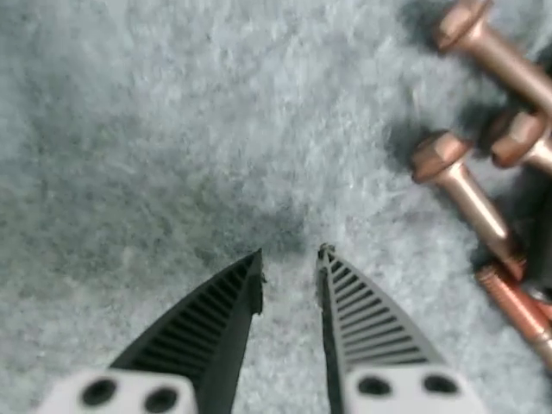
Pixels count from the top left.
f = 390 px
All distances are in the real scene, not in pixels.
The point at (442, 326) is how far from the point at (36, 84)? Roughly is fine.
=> ~0.16 metres.
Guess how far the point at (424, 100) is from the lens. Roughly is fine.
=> ~0.13 metres.
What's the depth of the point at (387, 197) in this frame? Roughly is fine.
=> ~0.13 metres.
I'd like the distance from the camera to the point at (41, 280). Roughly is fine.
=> ~0.14 metres.
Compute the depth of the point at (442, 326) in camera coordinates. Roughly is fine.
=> ~0.13 metres.
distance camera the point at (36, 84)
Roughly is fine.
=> ~0.14 metres.
